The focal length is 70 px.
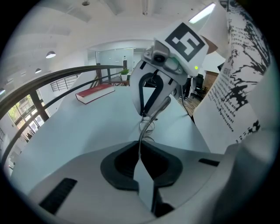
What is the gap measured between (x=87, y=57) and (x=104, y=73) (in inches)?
69.38

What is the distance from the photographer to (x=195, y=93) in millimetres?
3116

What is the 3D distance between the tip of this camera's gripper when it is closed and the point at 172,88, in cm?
11.9

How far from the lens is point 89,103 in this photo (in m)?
0.37

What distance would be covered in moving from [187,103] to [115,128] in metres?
2.94

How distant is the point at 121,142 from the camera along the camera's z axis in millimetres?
183

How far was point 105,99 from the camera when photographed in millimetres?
424

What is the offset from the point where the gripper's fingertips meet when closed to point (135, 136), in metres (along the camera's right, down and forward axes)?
(-0.021, 0.032, 0.095)

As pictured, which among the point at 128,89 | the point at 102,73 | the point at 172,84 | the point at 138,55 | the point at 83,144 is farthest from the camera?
the point at 138,55

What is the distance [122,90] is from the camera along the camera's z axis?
577 mm

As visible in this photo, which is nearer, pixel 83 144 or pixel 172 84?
pixel 172 84

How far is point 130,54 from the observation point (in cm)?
382.5

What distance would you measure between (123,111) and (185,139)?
28.7cm

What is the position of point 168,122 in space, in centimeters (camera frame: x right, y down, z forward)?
(12.0, 5.3, 26.4)

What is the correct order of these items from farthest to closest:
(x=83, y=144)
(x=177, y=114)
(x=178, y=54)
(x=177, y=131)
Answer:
(x=177, y=114), (x=177, y=131), (x=83, y=144), (x=178, y=54)

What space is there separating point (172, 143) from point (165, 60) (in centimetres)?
21.9

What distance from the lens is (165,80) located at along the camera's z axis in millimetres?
126

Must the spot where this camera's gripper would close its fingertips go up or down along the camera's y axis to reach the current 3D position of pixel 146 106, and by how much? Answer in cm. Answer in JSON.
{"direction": "up", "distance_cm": 6.0}

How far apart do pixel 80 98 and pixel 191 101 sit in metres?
3.57

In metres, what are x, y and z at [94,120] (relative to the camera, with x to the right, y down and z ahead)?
(-0.197, 0.047, 0.252)

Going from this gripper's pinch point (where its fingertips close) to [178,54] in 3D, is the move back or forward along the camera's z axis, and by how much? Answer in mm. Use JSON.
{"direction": "back", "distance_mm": 33}

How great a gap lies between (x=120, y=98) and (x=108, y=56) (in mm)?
5431

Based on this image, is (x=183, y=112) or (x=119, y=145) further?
(x=183, y=112)

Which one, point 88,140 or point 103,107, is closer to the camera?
point 88,140

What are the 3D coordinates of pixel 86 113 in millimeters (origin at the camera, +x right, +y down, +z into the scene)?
(-273, 21, 283)

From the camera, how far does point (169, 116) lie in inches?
11.73

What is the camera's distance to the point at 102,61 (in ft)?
12.56
